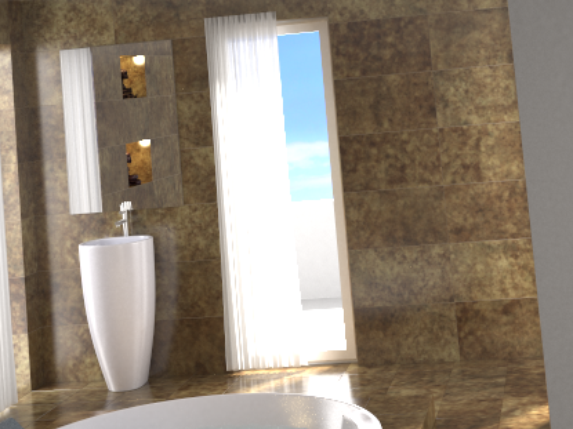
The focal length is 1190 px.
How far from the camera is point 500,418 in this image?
6.35m

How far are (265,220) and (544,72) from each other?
14.1 feet

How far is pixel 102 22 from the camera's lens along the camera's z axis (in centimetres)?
788

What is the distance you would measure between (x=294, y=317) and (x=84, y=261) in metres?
1.35

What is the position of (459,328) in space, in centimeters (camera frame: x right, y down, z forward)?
(107, 69, 761)

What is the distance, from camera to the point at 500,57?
7339 mm

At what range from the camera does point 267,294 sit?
25.6ft

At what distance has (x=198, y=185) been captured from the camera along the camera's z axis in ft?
25.8

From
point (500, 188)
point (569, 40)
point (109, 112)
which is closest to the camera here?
point (569, 40)

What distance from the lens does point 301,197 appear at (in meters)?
23.3

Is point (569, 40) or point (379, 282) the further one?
point (379, 282)

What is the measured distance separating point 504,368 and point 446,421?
104 centimetres

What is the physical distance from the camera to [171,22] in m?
7.78

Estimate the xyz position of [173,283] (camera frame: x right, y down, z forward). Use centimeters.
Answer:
(-72, 42, 798)

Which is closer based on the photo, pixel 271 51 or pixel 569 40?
pixel 569 40

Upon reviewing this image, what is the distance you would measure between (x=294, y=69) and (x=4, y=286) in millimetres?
15919

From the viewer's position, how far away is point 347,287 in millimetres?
7836

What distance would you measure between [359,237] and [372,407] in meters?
1.56

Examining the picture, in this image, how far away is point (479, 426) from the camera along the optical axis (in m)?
6.25

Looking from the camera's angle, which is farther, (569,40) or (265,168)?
(265,168)

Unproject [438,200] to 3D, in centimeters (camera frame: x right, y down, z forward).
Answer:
(95, -9, 753)

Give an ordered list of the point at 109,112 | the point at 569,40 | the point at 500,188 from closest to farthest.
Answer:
the point at 569,40 → the point at 500,188 → the point at 109,112

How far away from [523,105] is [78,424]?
3496mm
